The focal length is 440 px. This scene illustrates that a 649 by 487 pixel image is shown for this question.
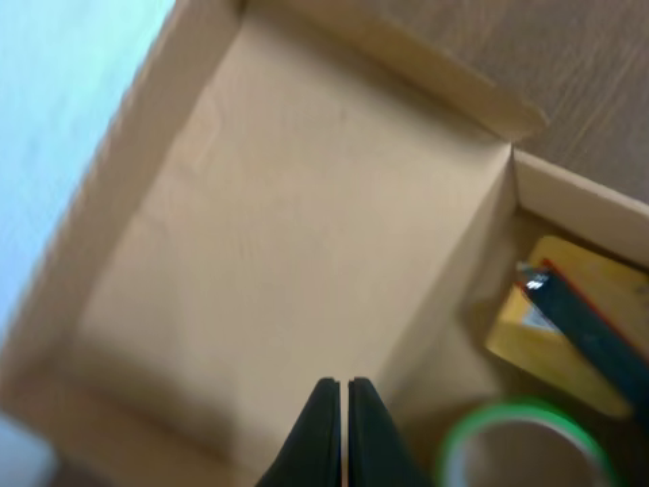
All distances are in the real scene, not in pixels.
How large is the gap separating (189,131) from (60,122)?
0.132 meters

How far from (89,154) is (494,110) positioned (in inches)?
10.07

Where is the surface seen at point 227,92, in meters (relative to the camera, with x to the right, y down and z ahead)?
(-0.040, -0.064, 0.188)

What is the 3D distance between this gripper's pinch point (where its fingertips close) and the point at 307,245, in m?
0.105

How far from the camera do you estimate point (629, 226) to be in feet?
0.608

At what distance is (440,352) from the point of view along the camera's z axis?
0.286 m

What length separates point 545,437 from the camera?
0.252 metres

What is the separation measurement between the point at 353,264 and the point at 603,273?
0.152 metres

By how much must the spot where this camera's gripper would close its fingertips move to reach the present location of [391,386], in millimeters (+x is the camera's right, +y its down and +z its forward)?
(32, 43, 140)

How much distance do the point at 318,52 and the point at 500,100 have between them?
7.7cm

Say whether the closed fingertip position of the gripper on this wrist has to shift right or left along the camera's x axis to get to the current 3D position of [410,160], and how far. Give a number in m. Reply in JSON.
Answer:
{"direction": "right", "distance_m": 0.033}

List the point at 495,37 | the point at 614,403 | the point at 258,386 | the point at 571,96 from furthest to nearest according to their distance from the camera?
the point at 495,37 > the point at 571,96 > the point at 614,403 > the point at 258,386

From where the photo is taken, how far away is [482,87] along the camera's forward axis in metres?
0.154

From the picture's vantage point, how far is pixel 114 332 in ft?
0.661

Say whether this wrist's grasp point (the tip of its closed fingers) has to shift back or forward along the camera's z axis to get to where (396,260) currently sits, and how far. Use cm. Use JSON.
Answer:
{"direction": "forward", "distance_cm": 9.9}

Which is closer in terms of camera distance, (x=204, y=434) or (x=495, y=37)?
(x=204, y=434)

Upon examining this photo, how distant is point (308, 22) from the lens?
0.587ft

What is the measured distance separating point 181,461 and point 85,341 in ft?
0.225

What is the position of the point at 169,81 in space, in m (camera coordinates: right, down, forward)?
(-0.059, -0.062, 0.170)

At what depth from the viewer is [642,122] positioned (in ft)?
0.834

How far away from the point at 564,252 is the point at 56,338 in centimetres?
26.4

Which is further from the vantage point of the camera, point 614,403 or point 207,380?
point 614,403

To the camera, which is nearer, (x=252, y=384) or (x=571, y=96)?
(x=252, y=384)

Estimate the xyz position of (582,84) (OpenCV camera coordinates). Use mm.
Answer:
(167, -103, 273)

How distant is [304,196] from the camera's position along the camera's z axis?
192mm

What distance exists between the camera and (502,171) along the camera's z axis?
0.616ft

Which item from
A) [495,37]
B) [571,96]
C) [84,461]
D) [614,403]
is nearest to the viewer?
[84,461]
